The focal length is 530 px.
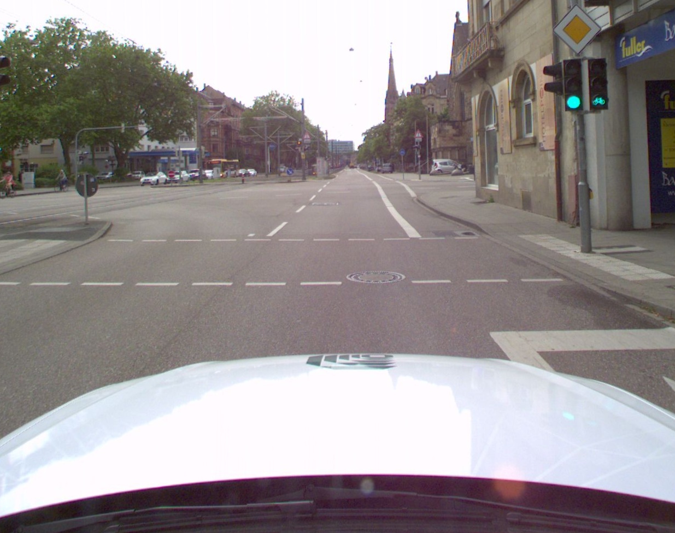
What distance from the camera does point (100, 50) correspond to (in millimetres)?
62728

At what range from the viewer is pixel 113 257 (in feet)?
28.7

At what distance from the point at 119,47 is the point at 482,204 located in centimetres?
5965

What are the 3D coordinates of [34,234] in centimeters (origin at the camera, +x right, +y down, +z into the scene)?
(-629, -70, 1118)

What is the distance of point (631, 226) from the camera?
10.5 meters

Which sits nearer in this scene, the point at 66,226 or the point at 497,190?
the point at 66,226

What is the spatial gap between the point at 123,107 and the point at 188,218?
56749 millimetres

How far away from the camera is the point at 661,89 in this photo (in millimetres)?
10159

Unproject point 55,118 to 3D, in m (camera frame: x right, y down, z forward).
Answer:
(-34.59, -17.79, 63.02)

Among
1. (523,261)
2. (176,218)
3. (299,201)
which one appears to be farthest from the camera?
(299,201)

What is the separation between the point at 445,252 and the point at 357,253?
1456 millimetres

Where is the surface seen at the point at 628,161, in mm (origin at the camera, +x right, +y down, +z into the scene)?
(5780, -2040, 10256)

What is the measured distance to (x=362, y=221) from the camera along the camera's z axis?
14.0 metres

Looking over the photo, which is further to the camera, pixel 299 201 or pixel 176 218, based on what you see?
pixel 299 201

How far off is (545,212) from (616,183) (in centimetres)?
270

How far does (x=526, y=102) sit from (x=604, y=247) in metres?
6.80

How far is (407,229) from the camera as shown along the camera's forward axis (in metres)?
12.1

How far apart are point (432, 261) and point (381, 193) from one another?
60.0ft

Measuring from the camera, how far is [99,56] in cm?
6124

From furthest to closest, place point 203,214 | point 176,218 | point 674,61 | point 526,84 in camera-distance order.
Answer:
1. point 203,214
2. point 176,218
3. point 526,84
4. point 674,61

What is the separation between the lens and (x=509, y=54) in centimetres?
1454

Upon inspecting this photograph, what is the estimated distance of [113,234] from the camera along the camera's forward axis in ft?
39.2

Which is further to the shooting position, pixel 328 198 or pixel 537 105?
pixel 328 198
